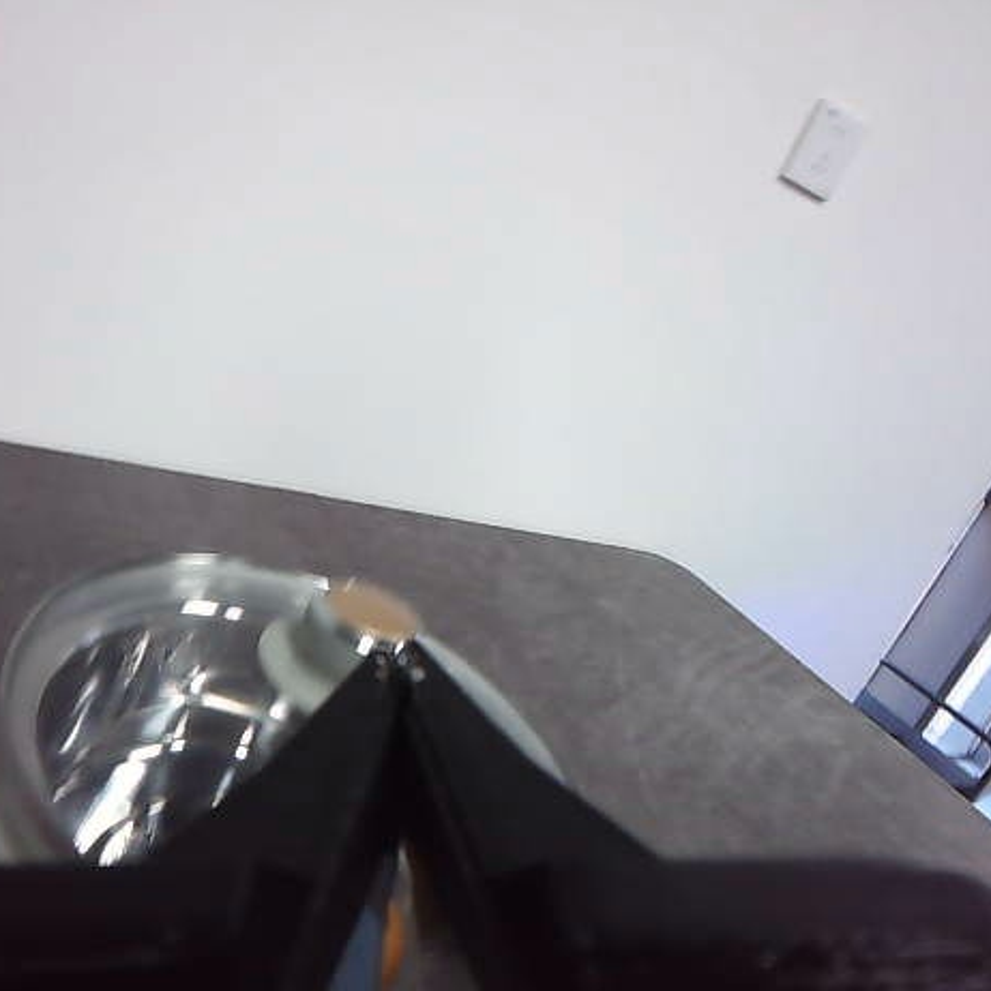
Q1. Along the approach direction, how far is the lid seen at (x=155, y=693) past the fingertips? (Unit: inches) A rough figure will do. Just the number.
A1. 10

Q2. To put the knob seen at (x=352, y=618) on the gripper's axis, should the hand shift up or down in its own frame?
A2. down

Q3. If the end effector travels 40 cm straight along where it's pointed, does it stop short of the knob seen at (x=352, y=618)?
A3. no

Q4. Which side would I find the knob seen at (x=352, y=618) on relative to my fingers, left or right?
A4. left

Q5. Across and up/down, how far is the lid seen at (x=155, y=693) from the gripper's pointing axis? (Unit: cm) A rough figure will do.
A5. left: 11; down: 17

